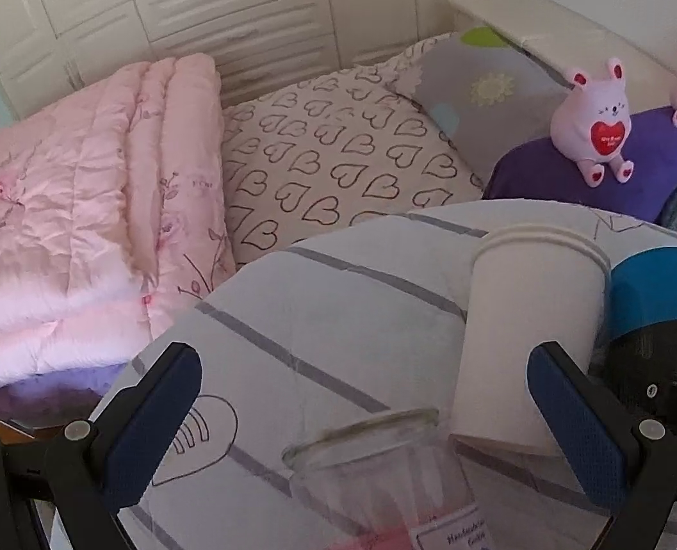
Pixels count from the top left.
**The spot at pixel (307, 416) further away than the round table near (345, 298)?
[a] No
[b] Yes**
a

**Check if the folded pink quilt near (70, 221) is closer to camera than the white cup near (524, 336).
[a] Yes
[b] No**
b

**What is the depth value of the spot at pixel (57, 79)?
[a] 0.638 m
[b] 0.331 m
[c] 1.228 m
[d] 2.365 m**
c

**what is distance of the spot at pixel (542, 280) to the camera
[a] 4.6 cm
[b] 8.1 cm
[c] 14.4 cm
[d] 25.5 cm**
c

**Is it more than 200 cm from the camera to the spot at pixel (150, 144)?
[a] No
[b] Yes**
a

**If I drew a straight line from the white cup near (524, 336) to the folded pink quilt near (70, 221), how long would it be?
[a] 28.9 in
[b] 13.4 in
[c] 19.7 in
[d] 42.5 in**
a

